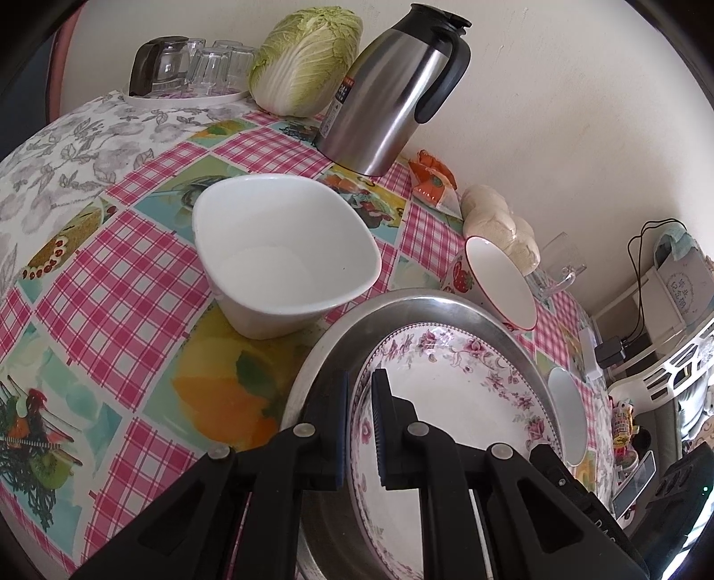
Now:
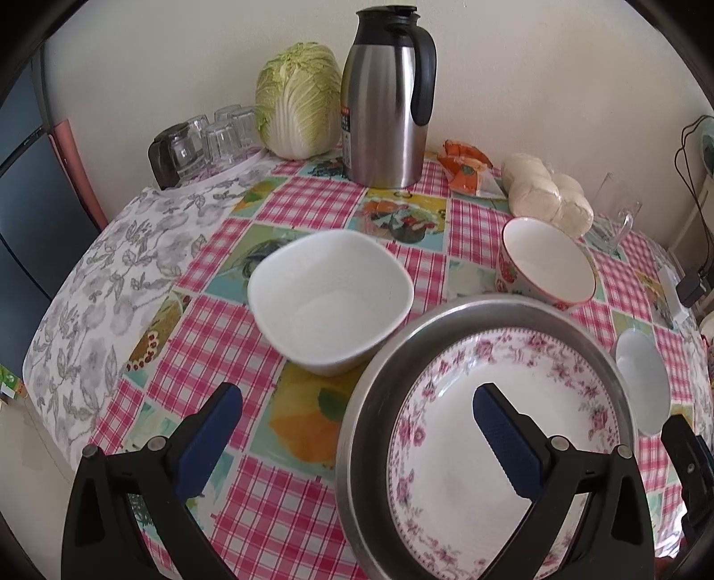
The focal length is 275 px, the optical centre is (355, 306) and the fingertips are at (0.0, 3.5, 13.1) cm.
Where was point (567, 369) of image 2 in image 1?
[501, 379]
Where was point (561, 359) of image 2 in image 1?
[496, 369]
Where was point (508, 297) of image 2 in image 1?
[465, 302]
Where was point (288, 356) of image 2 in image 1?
[221, 296]
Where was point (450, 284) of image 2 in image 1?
[396, 278]
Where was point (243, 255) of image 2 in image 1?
[188, 181]
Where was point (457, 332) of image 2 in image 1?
[413, 318]
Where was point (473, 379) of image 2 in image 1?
[415, 372]
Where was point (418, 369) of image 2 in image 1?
[374, 342]
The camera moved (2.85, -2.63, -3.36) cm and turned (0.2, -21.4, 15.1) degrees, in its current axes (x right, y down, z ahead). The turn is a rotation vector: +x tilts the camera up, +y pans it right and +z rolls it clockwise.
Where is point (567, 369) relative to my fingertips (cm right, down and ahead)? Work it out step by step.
In image 1: (501, 379)
Lens distortion: too large to triangulate
Estimated depth ~ 16.3 cm
Right of the camera ~ 16.5 cm
Down from the camera ~ 4.9 cm
From the fingertips = (right, down, depth) - fingertips = (16.5, 4.9, 16.3) - (0.0, 3.5, 13.1) = (16.5, 1.4, 3.2) cm
Would closing now pinch that exact spot? no
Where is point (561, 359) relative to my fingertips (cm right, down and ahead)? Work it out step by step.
In image 1: (496, 369)
Lens distortion: too large to triangulate
Estimated depth ~ 16.6 cm
Right of the camera ~ 15.9 cm
Down from the camera ~ 4.1 cm
From the fingertips = (right, down, depth) - fingertips = (15.9, 4.1, 16.6) - (0.0, 3.5, 13.1) = (15.9, 0.6, 3.5) cm
Would closing now pinch that exact spot? no
